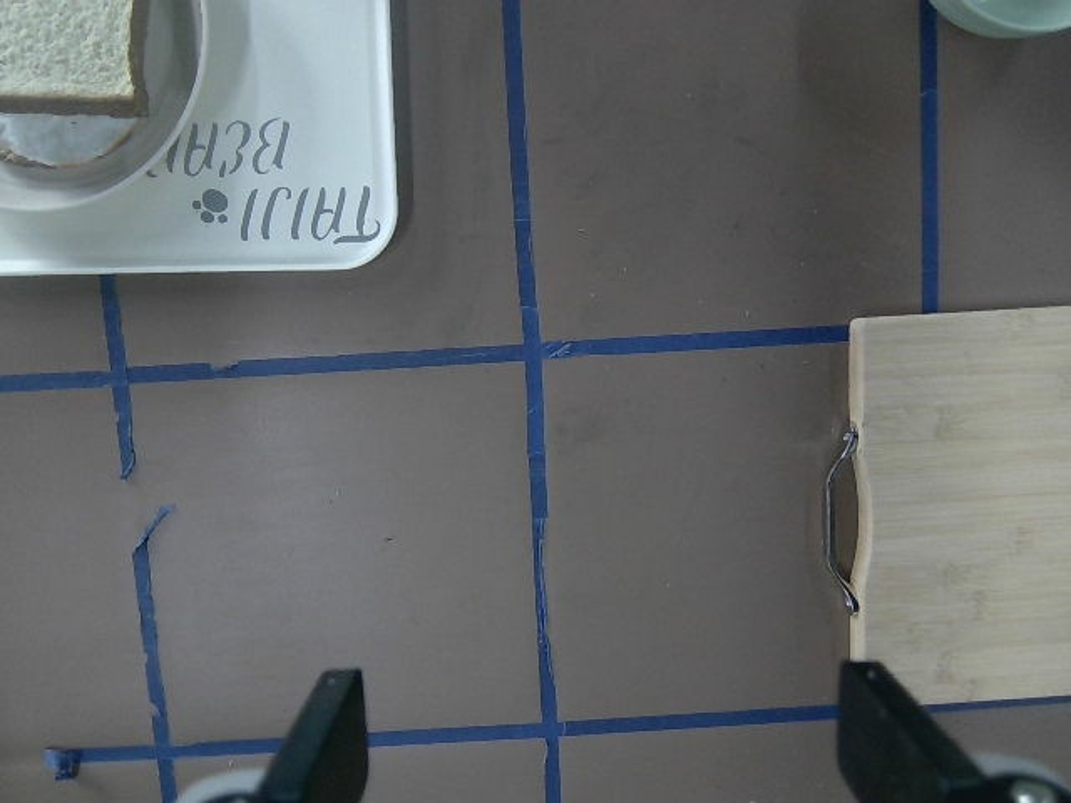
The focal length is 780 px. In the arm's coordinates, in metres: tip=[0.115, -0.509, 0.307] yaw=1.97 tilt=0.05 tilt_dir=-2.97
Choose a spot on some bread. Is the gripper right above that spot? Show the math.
Bread: at (72, 54)
Where the gripper would land: (554, 467)
Offset right in the picture ≈ -0.239 m
Offset up in the picture ≈ 0.223 m
Picture right, in the arm's axes = (cos(yaw), sin(yaw)) = (cos(1.97), sin(1.97)) = (-0.389, 0.921)
Picture up, in the arm's axes = (-sin(yaw), cos(yaw)) = (-0.921, -0.389)
Move = offset right × picture right + offset up × picture up = -0.239 × (-0.389, 0.921) + 0.223 × (-0.921, -0.389) = (-0.112, -0.307) m
Target = tip + move = (0.115, -0.509) + (-0.112, -0.307) = (0.003, -0.816) m
Length of the move = √((-0.112)² + (-0.307)²) = 0.327 m
Lined up (within 0.02 m)? 0.327 ≥ 0.02, so no
